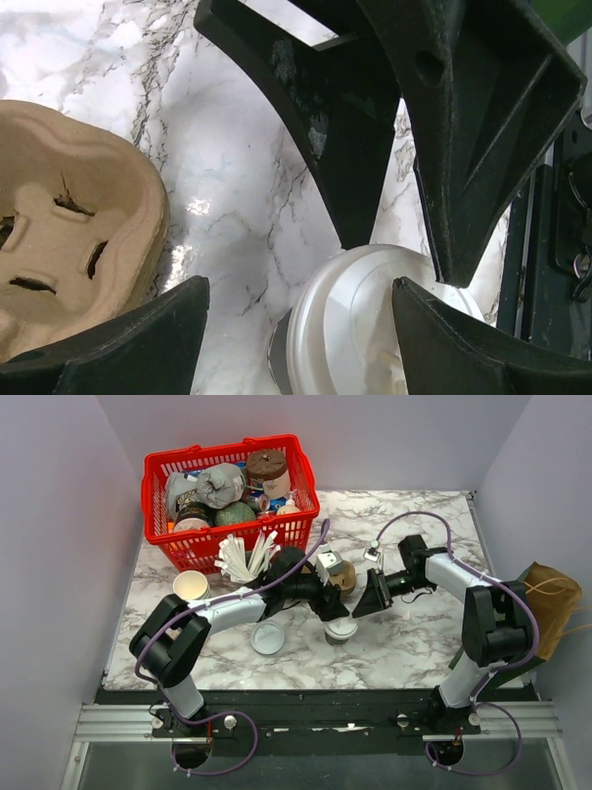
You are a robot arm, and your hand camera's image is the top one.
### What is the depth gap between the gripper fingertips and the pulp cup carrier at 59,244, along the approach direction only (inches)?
1.7 in.

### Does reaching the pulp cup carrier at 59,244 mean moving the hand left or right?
Left.

